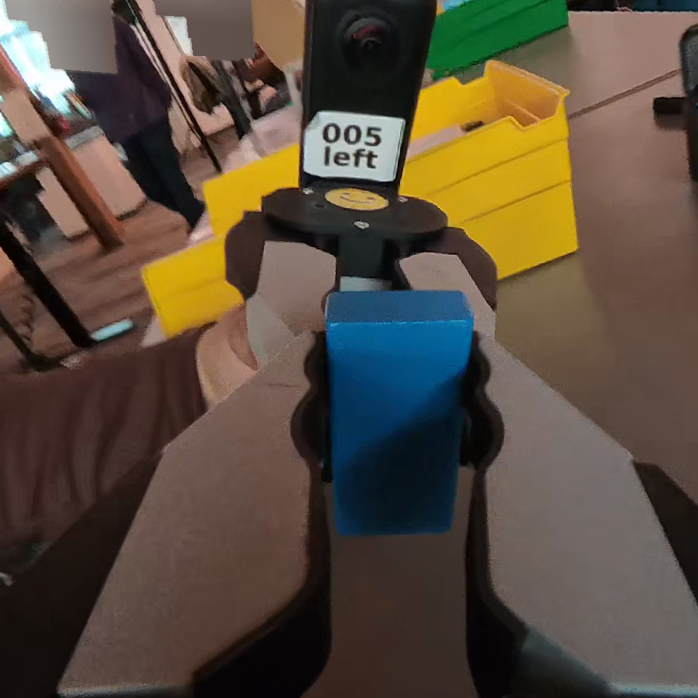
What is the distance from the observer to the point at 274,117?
65.64 inches

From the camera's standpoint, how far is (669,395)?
26.2 cm

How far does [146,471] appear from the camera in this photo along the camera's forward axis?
9.4cm

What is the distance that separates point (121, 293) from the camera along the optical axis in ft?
12.787

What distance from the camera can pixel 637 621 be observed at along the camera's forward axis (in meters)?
0.065

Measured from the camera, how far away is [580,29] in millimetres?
1071

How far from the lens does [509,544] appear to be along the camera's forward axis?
76mm

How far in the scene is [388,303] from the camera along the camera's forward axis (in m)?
0.126
